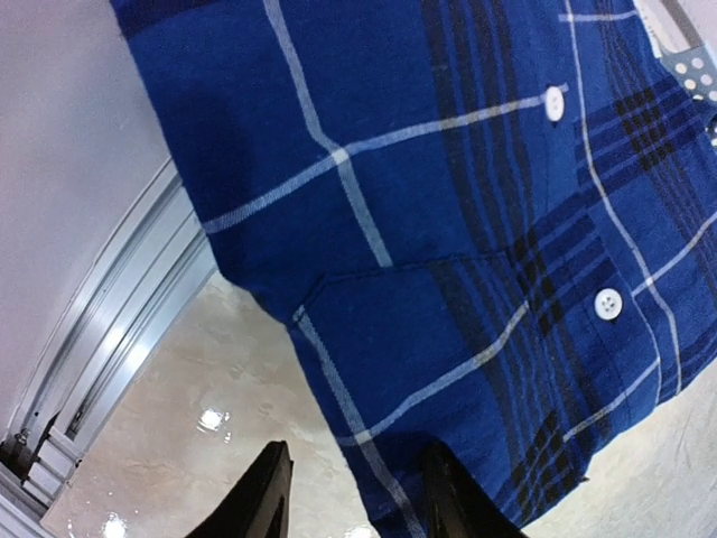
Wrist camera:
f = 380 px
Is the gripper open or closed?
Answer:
The gripper looks open, with a gap between its dark fingers.
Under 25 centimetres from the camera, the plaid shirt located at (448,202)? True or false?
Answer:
true
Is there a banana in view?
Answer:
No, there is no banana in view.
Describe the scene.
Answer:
A blue plaid garment with white buttons hangs down across the view, above a shiny beige floor. A white surface with silvery metallic trim is on the left, and dark gripper fingers show at the bottom edge.
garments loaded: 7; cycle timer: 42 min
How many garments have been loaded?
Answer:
7 garments
